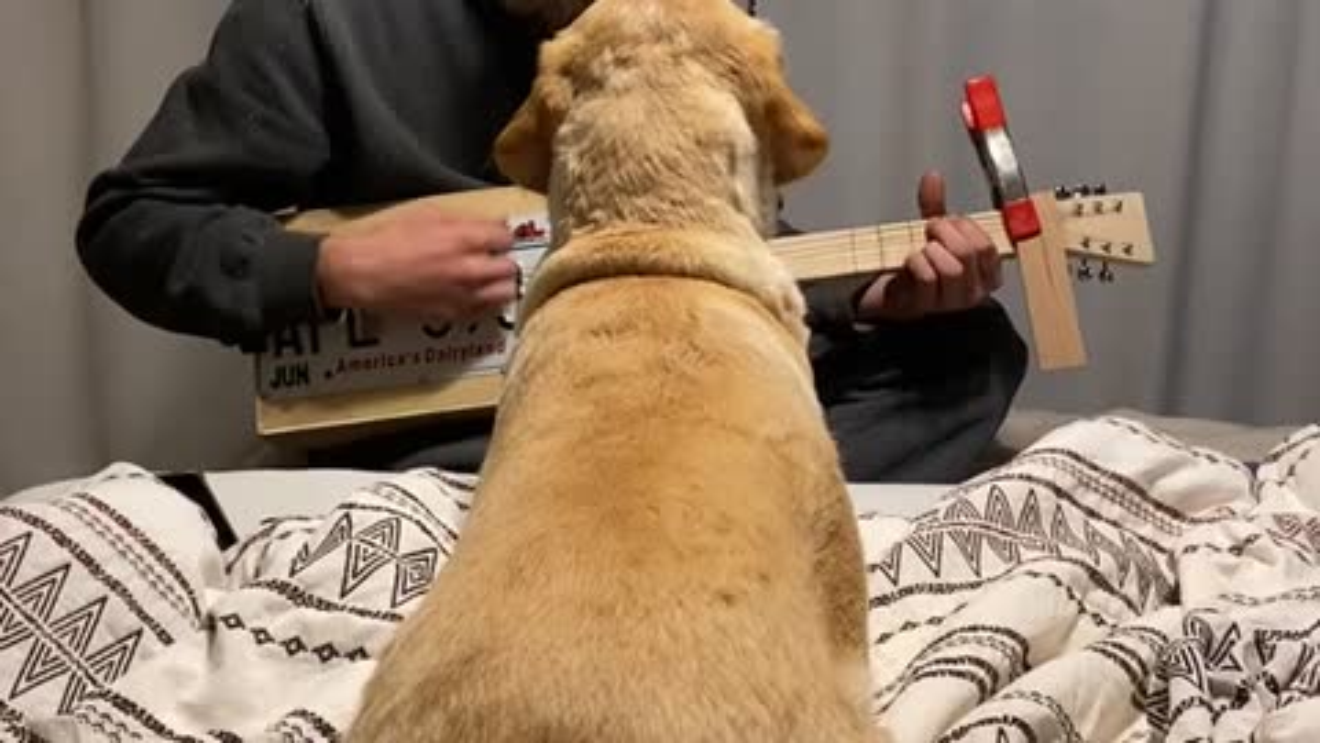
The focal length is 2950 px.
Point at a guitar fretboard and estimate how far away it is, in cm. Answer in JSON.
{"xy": [870, 246], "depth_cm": 277.9}
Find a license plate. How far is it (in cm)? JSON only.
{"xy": [394, 342], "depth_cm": 276.9}
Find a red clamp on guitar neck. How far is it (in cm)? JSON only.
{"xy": [999, 158], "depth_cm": 271.4}
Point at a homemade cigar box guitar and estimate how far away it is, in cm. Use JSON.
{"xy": [471, 359], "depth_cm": 276.6}
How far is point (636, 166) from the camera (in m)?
2.13
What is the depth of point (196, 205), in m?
2.79
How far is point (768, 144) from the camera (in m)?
2.21
